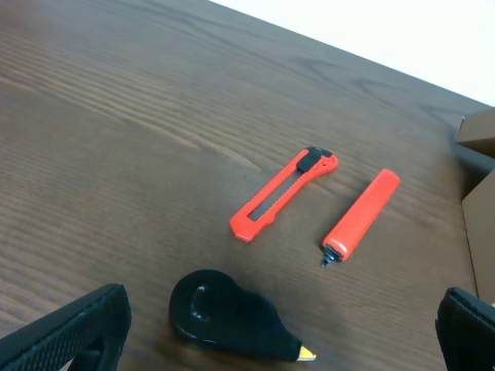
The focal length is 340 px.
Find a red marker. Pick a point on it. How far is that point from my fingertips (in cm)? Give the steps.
Where the fingertips would meet: at (279, 304), depth ≈ 9.5 cm
Red marker: at (337, 246), depth ≈ 25.2 cm
Forward = object depth - fingertip depth = 25.2 - 9.5 = 15.7 cm
Right of the fingertips ≈ 4.3 cm
Down from the fingertips ≈ 1.2 cm
Straight-line distance = √(forward² + right² + down²) = √(15.7² + 4.3² + 1.2²) = 16.3 cm
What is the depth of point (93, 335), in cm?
8.0
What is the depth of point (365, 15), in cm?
53.2
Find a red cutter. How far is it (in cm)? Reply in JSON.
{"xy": [315, 163], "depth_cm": 32.5}
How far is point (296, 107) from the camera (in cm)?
40.9
